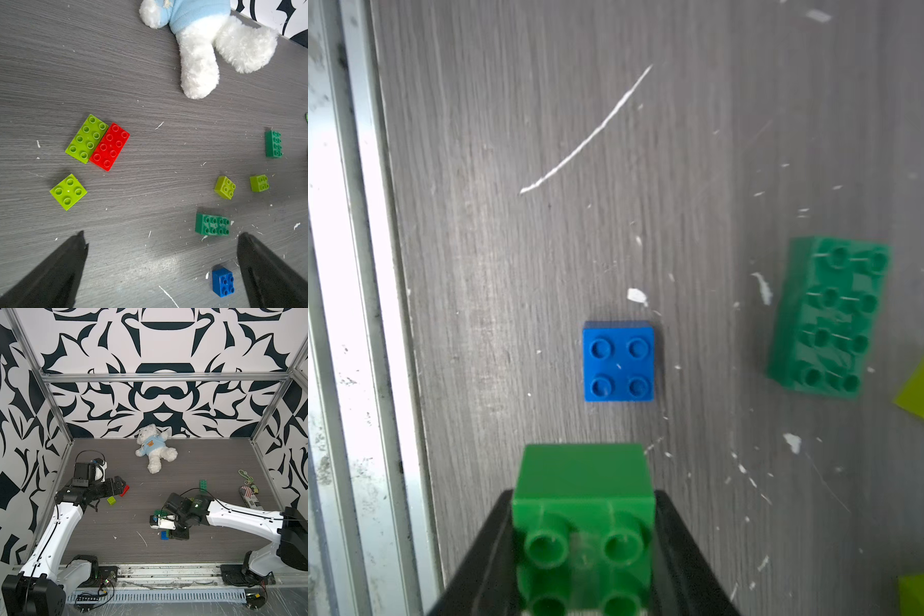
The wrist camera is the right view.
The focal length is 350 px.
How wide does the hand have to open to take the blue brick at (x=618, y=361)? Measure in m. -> Just about 0.031 meters.
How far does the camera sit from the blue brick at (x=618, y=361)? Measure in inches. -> 6.0 inches or so.
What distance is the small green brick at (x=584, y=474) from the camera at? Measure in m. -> I'd estimate 0.077 meters.
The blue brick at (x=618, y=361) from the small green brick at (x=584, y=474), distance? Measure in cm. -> roughly 7.8 centimeters
